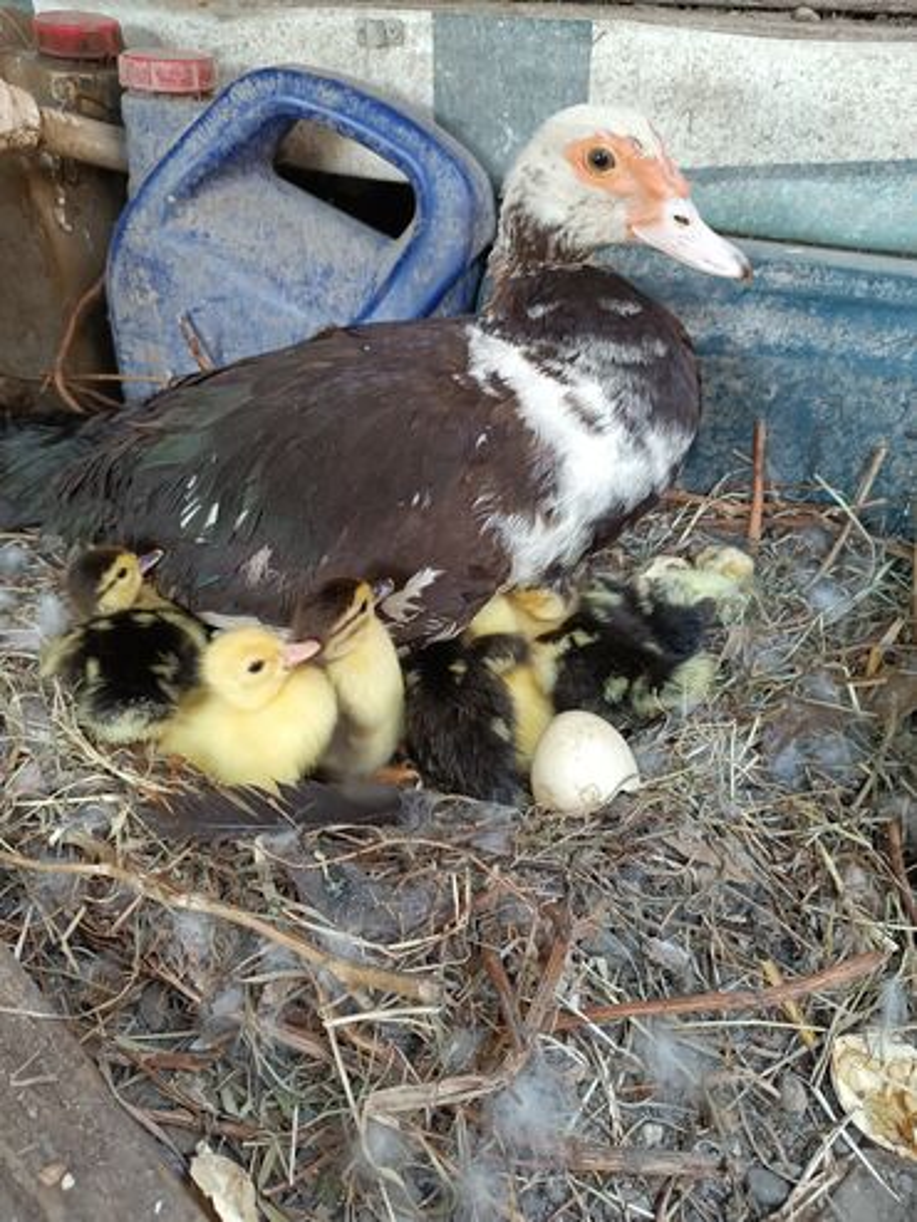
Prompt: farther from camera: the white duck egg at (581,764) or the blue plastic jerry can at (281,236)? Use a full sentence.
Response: Depth comparison of the white duck egg at (581,764) and the blue plastic jerry can at (281,236): the farther is the blue plastic jerry can.

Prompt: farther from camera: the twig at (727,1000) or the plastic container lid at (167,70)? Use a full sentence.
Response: Depth comparison of the twig at (727,1000) and the plastic container lid at (167,70): the farther is the plastic container lid.

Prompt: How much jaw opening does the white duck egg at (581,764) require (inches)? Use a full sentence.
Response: For the white duck egg at (581,764), the width is 1.8 inches.

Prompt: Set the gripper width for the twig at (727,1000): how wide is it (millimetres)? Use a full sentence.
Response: A grasp on the twig at (727,1000) requires a jaw opening of about 8 millimetres.

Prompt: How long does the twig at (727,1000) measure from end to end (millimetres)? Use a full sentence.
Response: From one end to the other, the twig at (727,1000) is roughly 144 millimetres.

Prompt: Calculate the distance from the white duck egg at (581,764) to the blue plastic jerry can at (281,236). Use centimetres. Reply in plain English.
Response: Straight-line distance, the white duck egg at (581,764) to the blue plastic jerry can at (281,236): 41.6 centimetres.

